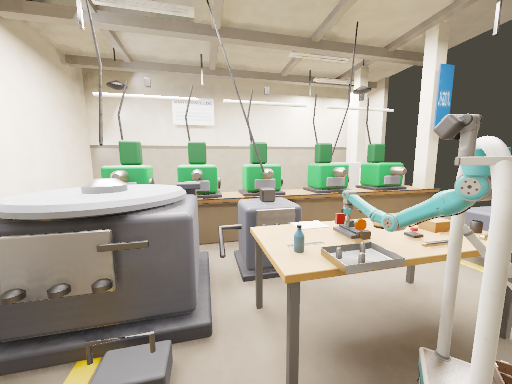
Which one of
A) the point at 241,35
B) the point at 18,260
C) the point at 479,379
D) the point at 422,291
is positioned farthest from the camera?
the point at 241,35

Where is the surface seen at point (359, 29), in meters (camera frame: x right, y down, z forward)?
(2.220, -3.486, 4.681)

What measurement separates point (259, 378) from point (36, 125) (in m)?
6.13

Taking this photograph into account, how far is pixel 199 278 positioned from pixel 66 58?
22.265 ft

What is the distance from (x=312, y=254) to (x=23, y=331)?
2048 millimetres

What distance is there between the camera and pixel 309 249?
147.7 cm

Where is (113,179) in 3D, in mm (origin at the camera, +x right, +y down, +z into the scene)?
(-1319, -116, 2019)

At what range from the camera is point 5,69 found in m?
3.87

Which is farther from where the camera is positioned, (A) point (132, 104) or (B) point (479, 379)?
(A) point (132, 104)

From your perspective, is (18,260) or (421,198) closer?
(18,260)

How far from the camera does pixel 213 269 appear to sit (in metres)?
2.83

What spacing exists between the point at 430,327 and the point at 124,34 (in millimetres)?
6970

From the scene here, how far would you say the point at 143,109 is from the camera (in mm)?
6858

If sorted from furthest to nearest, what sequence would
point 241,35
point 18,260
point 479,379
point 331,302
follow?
point 241,35, point 331,302, point 18,260, point 479,379

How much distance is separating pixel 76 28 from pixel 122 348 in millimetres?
6154

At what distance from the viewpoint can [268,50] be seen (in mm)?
5524

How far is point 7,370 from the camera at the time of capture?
55.56 inches

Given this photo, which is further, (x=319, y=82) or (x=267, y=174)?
(x=319, y=82)

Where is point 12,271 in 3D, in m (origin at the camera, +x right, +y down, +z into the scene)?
(-1.543, 0.504, 1.382)

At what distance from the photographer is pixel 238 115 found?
7.55 metres

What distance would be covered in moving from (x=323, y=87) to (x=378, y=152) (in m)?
4.54

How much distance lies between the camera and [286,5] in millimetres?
3947

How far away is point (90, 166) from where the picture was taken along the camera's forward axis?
6.63m
